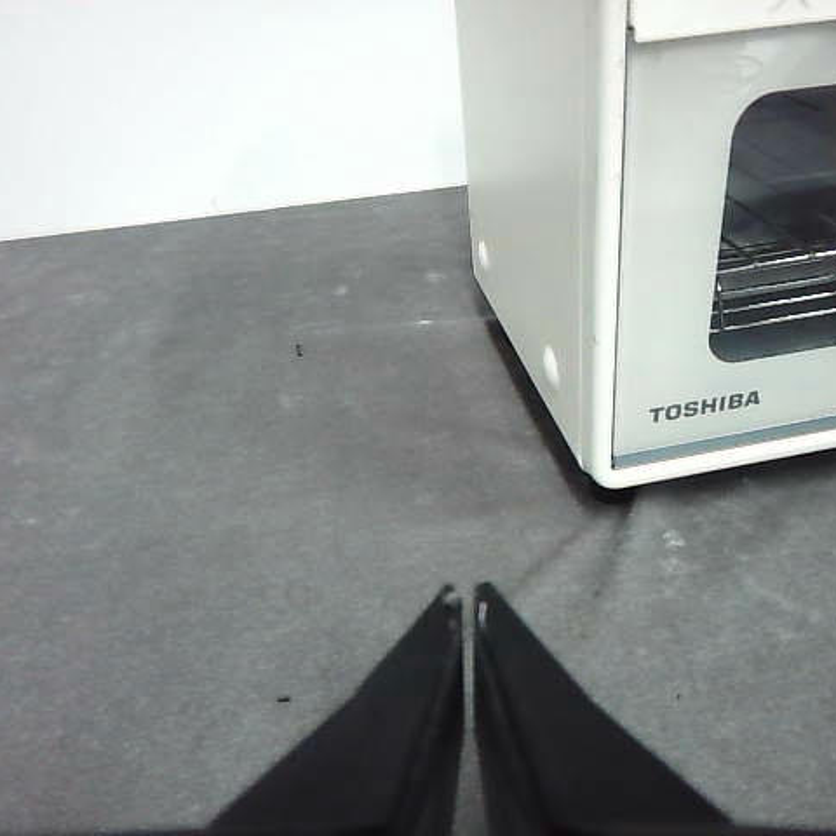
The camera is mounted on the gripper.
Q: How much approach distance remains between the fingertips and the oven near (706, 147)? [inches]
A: 5.0 in
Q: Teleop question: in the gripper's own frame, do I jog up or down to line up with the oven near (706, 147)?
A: up
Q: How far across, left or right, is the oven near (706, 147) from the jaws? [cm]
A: right: 6.8 cm
